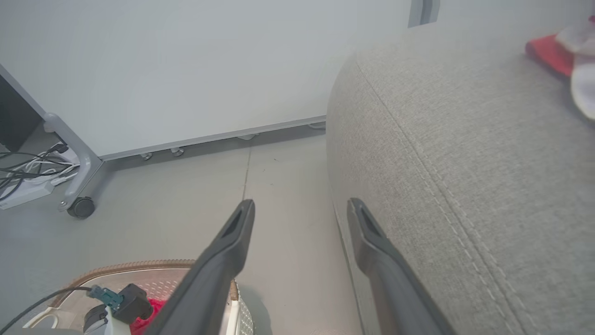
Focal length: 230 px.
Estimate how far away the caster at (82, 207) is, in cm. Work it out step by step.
Physical span ≈ 6.4 cm
Endpoints: (75, 217), (90, 198)
Span in the image = √((90 − 75)² + (217 − 198)²) = 24 px
Distance from the camera = focal length × physical span ÷ span in the image = 230 × 6.4 ÷ 24 = 61.3 cm
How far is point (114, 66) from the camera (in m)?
0.528
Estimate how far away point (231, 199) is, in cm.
62.2
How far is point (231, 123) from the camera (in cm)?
67.5
